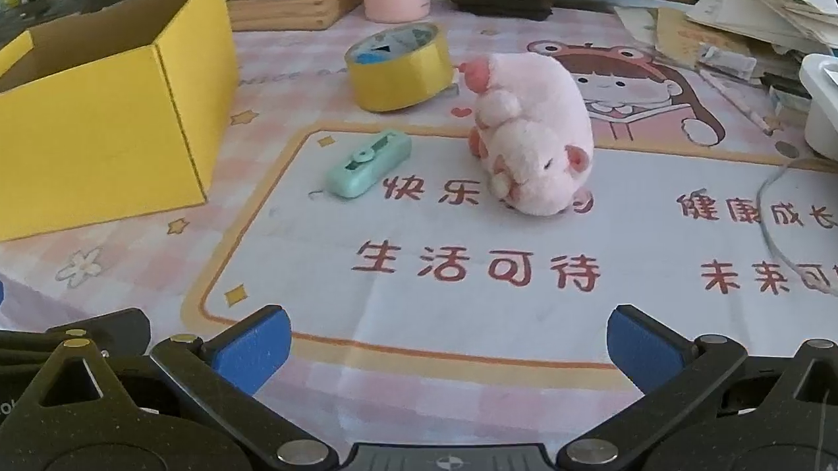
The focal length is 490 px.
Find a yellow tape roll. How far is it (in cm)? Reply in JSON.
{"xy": [399, 74], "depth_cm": 37.7}
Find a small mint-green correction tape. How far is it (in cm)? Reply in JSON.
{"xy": [369, 163], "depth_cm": 31.7}
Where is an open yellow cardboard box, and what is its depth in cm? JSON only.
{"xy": [83, 124], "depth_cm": 24.8}
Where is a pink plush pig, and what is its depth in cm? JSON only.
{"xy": [534, 137], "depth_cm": 26.9}
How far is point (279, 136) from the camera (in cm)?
37.8
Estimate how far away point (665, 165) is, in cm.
33.7
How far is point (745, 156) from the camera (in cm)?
34.6
